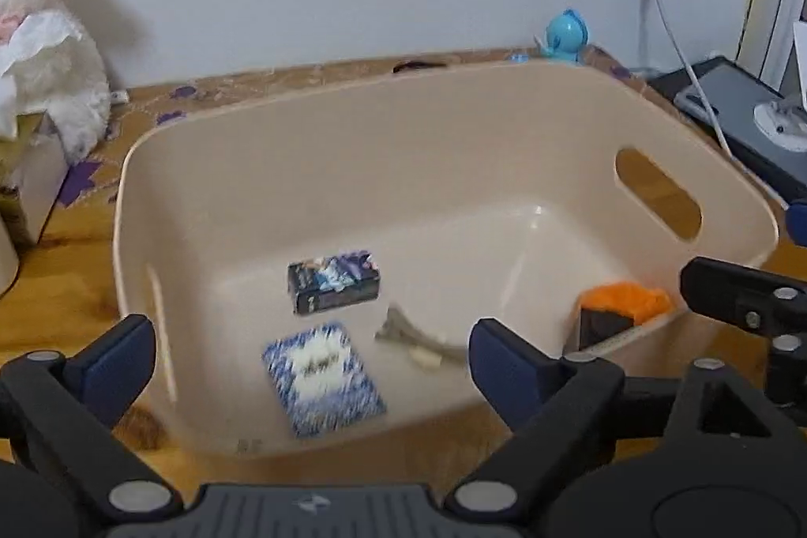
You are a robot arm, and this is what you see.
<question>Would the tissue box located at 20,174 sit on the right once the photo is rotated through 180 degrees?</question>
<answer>yes</answer>
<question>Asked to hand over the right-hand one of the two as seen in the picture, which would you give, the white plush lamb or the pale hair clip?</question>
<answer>the pale hair clip</answer>
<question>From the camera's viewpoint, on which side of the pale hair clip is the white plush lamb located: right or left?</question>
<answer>left</answer>
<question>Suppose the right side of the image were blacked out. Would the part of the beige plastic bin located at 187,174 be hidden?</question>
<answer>no</answer>
